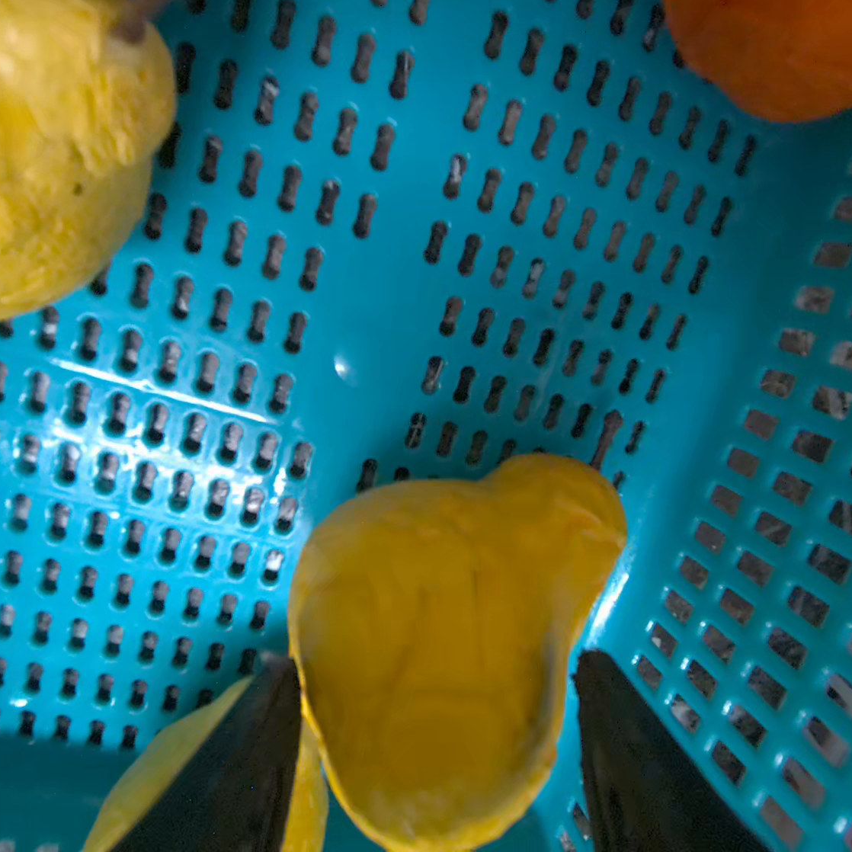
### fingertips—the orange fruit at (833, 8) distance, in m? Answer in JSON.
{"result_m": 0.129}

